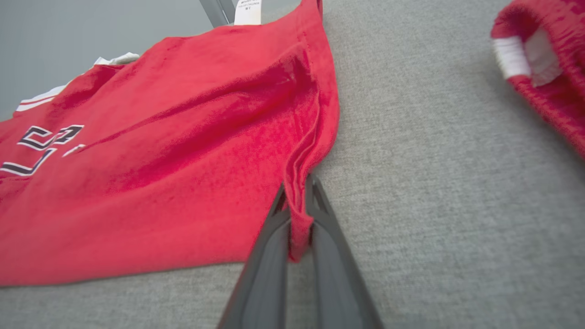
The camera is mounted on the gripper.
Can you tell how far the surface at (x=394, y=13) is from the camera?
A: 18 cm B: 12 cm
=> A
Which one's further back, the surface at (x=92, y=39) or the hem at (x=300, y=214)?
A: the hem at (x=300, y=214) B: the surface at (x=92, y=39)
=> B
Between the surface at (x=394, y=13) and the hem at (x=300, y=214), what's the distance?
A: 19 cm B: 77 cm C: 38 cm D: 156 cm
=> A
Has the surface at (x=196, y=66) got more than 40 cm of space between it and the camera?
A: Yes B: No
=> B
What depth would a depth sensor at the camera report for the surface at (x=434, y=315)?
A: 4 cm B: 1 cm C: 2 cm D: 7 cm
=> D
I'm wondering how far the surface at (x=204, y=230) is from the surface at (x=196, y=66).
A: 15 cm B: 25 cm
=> A
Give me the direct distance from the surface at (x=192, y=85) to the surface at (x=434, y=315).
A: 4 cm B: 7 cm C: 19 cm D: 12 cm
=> C
